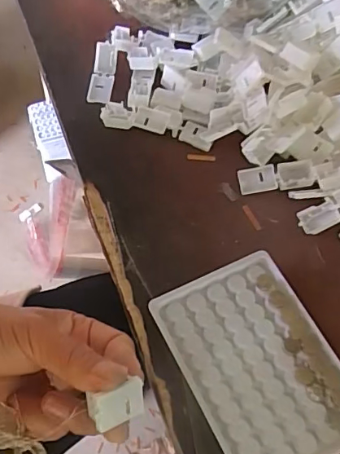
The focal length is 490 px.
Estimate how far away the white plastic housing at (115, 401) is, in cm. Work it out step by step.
Edges: (89, 416), (143, 394)
Real size: about 2.9 cm
Size in the image = sqrt((143 - 89)^2 + (416 - 394)^2) = 58 px
Distance from the camera = focal length * real size / size in the image = 490 * 2.9 / 58 = 24.5 cm
